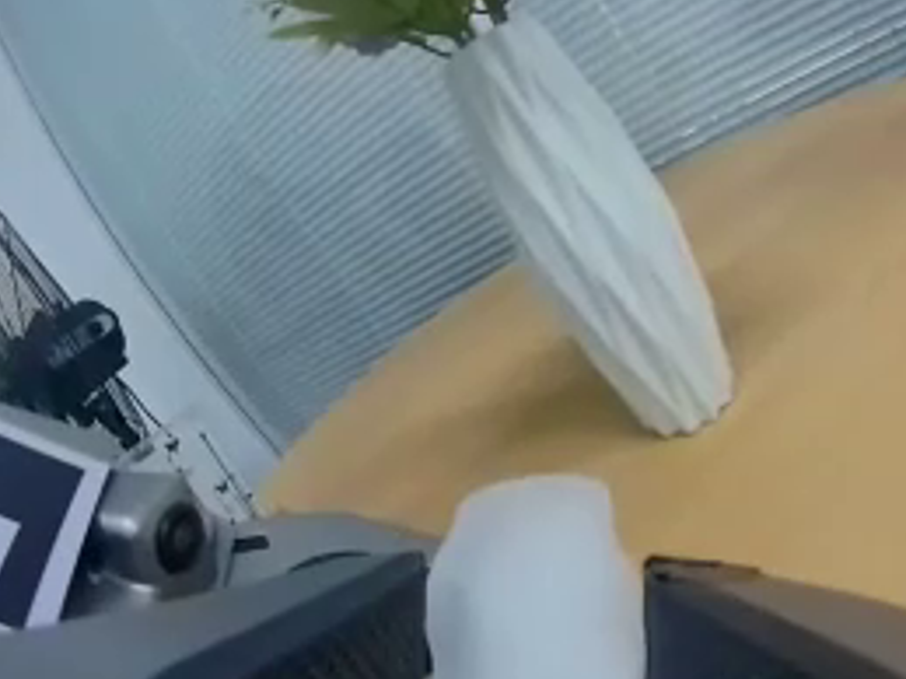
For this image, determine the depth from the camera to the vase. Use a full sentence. The vase lies at roughly 213 millimeters from the camera.
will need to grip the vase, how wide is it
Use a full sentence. The physical width of the vase comes out to 69 millimeters.
